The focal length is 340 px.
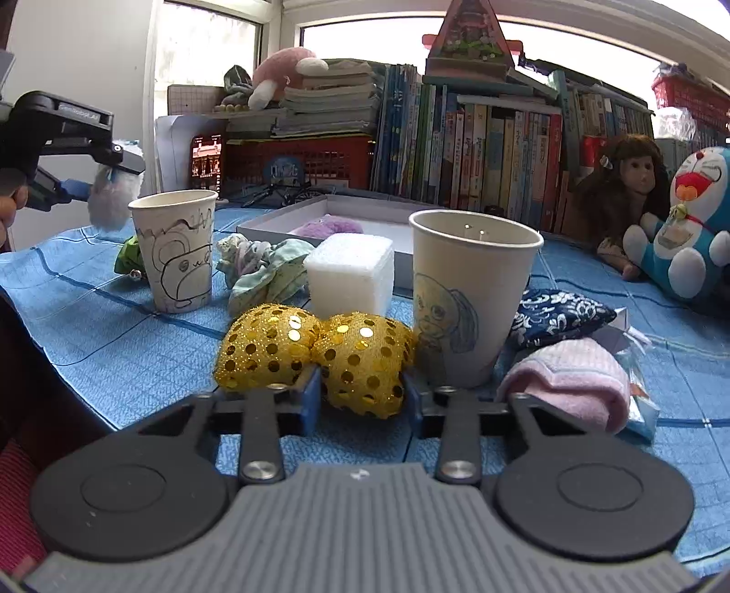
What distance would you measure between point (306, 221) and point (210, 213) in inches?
9.81

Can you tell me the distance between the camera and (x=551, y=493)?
45mm

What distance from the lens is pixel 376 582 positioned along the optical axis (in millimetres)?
32

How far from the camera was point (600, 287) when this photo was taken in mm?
333

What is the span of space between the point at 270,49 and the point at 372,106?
0.49m

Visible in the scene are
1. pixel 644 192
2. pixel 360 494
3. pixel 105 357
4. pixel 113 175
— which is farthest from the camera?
pixel 644 192

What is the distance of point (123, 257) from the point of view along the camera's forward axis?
278 millimetres

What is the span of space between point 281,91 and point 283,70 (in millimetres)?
48

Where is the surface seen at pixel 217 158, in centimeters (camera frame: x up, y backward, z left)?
(29.1, -65.5, 31.5)

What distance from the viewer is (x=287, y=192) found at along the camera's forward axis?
2.084 feet

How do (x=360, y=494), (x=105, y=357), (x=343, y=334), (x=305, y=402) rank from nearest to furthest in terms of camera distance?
(x=360, y=494)
(x=305, y=402)
(x=343, y=334)
(x=105, y=357)

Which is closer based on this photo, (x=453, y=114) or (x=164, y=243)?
(x=164, y=243)

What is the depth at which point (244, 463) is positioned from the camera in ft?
0.19

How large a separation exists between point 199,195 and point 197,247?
57 mm

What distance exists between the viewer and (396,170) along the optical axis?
0.62 m

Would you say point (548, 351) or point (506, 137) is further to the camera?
point (506, 137)

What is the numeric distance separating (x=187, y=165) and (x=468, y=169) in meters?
0.60

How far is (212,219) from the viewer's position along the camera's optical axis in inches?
9.90

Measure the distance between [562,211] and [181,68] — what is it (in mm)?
853

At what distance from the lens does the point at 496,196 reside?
618mm

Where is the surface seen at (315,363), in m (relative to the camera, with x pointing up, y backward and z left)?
(-0.029, -0.135, 0.019)

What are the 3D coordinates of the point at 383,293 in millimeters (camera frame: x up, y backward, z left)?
(-1, -220, -14)

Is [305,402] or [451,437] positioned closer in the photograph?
[451,437]
